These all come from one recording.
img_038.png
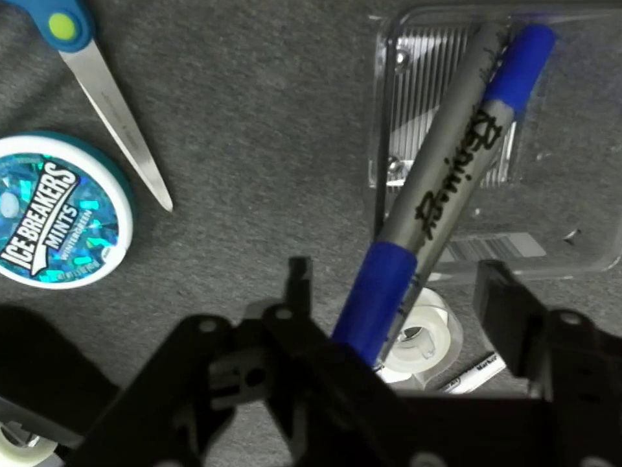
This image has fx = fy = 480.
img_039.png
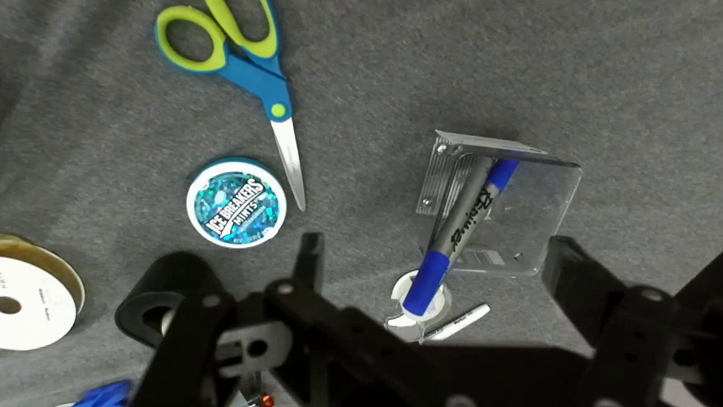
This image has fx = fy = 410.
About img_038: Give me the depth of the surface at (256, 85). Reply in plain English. The distance between the lens and the surface at (256, 85) is 218 mm.
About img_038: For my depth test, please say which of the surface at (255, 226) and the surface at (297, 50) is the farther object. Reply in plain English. From the camera's viewpoint, the farther of the surface at (255, 226) and the surface at (297, 50) is the surface at (255, 226).
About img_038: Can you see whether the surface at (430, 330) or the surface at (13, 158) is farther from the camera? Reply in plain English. Of the pair the surface at (430, 330) and the surface at (13, 158), the one farther out is the surface at (430, 330).
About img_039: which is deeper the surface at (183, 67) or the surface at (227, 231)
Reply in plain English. Depth comparison of the surface at (183, 67) and the surface at (227, 231): the farther is the surface at (227, 231).
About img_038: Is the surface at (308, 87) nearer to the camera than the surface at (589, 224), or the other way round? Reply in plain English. Comparing how far the surface at (589, 224) and the surface at (308, 87) are from the camera, the nearer is the surface at (308, 87).
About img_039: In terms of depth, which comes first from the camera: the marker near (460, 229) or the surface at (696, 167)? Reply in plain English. Between the marker near (460, 229) and the surface at (696, 167), the one that comes first in depth is the marker near (460, 229).
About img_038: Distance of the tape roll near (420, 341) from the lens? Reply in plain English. The tape roll near (420, 341) has a depth from the camera of 277 mm.
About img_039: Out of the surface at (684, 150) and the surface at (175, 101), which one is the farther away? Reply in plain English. Between the surface at (684, 150) and the surface at (175, 101), the object deeper in the scene is the surface at (684, 150).
